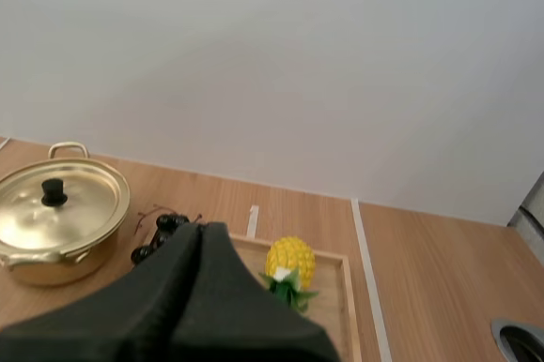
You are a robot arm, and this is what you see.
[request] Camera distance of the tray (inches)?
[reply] 17.0
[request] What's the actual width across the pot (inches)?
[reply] 6.6
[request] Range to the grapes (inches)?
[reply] 17.6
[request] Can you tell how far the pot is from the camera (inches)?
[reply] 15.8
